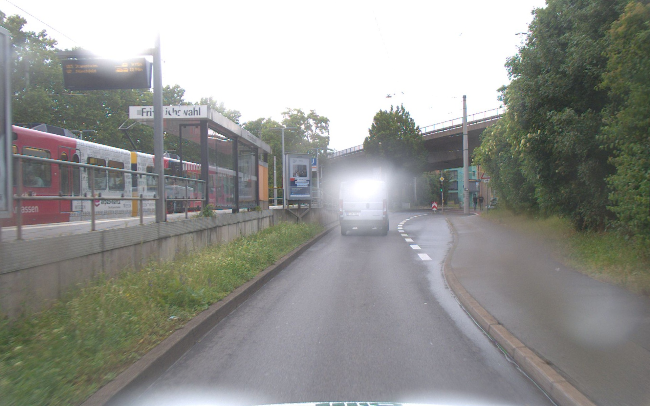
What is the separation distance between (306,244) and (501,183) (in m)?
17.7

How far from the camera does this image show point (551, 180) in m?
15.5

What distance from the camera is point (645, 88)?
753 cm

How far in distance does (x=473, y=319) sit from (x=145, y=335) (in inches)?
161

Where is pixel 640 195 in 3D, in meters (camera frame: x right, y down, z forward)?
(4.80, -0.07, 8.47)

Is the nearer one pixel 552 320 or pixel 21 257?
pixel 21 257

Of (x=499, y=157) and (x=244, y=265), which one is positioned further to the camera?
(x=499, y=157)

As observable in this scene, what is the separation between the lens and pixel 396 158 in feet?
216

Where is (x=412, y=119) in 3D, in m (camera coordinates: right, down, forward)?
(10.27, -9.65, 68.71)

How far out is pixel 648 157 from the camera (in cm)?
863

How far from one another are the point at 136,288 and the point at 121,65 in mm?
5227

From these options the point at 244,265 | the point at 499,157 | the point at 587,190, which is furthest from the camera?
the point at 499,157

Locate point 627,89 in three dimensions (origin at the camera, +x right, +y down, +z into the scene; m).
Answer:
(4.83, -1.71, 8.88)

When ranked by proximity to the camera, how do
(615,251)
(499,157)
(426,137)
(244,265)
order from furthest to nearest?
(426,137)
(499,157)
(615,251)
(244,265)

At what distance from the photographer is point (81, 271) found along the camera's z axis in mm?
6956

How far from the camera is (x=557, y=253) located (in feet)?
41.1

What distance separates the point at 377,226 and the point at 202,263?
1399 cm

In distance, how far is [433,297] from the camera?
27.9ft

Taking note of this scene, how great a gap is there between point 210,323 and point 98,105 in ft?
160

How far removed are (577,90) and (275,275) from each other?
813 cm

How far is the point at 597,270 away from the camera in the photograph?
9.75 meters

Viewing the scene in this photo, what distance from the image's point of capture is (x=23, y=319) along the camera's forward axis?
5503 mm
